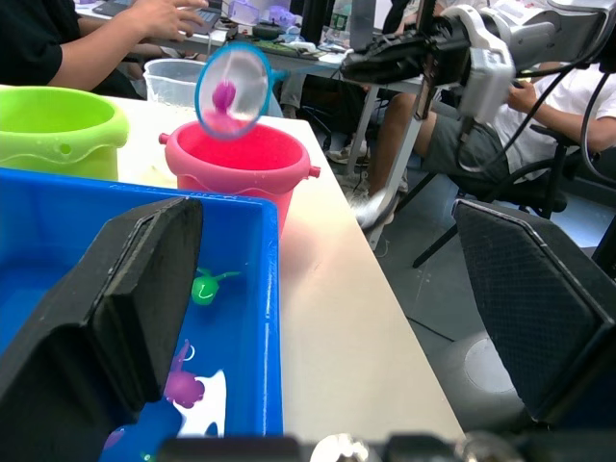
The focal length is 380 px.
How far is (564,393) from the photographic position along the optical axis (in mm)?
64

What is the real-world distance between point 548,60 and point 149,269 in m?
0.403

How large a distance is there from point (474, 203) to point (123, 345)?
81 mm

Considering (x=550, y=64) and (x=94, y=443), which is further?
(x=550, y=64)

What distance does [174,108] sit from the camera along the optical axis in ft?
1.363

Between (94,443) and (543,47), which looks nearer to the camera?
(94,443)

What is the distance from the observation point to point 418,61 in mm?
330

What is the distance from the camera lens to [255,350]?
177mm

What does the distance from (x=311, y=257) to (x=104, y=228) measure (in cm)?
29.8

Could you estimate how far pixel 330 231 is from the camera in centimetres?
40.7

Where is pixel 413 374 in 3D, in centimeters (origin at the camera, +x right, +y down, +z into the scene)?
(7.8, 10.5, 27.1)

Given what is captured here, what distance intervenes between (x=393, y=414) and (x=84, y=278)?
0.232m

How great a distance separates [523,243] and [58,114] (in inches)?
15.16

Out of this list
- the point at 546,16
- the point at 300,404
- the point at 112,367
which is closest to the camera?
the point at 112,367

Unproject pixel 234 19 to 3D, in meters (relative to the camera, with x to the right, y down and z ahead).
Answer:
(-0.263, -0.770, 1.386)

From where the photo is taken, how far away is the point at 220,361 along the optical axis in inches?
8.97

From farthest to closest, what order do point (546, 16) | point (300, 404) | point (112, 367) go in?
1. point (546, 16)
2. point (300, 404)
3. point (112, 367)

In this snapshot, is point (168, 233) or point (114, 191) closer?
point (168, 233)

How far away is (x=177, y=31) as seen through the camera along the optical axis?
0.831 metres

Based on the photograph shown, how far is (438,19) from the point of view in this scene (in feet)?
1.091

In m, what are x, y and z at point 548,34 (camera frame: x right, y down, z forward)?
(0.215, -0.172, 0.329)

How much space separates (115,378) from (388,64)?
0.336 metres

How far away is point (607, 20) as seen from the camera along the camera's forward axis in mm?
323
